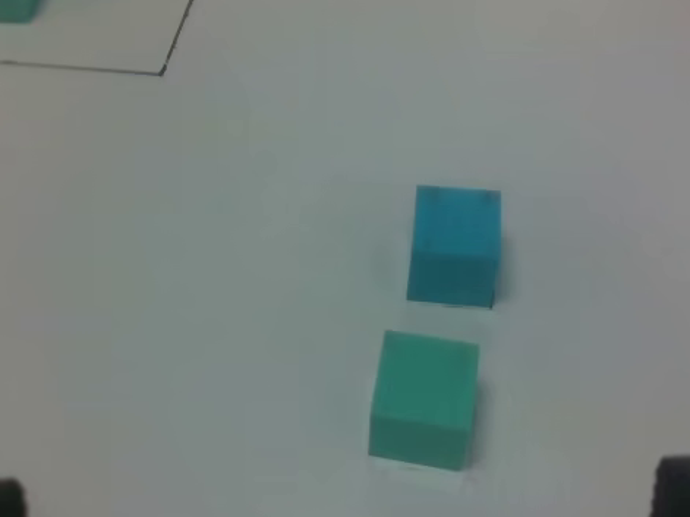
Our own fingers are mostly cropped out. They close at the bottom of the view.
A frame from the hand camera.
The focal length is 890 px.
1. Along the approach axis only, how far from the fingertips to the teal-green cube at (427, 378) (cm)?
22.0
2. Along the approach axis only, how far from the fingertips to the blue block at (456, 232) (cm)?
28.4
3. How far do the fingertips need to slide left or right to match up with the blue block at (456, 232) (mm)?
77 right
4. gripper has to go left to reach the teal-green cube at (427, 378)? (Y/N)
N
